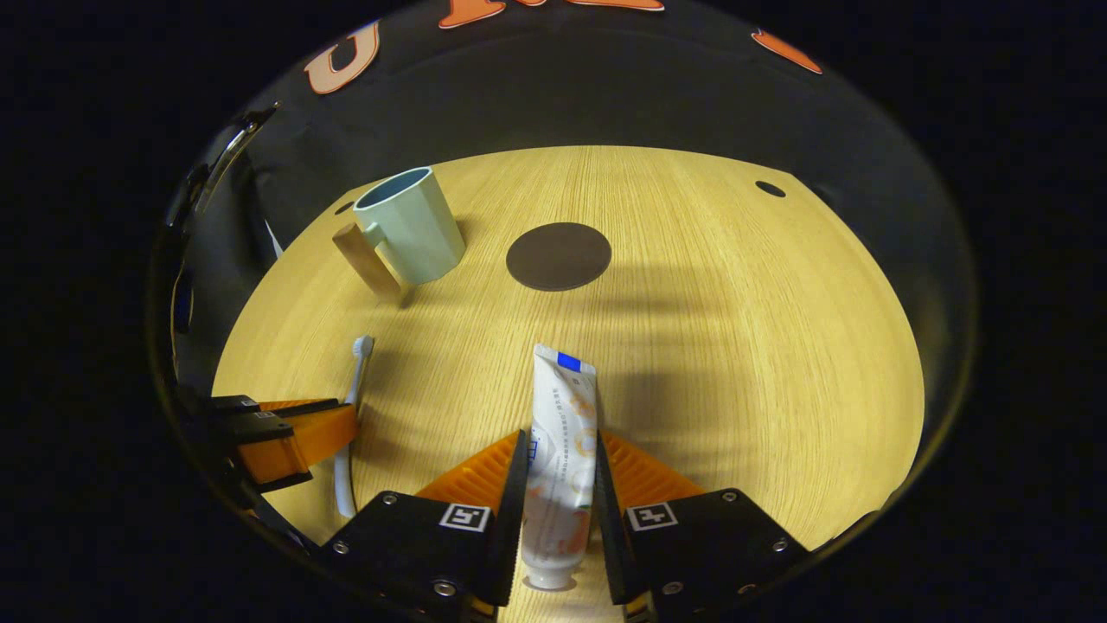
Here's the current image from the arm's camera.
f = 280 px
Tell me the distance from the viewpoint to the white toothpaste tube.
=> 126 mm.
need width of the coaster
=> 91 mm.
how far is it the coaster at x=558, y=256 to the cup at x=406, y=223
=> 129 mm.
For this photo, is the coaster or the cup closer to the camera?
=> The cup.
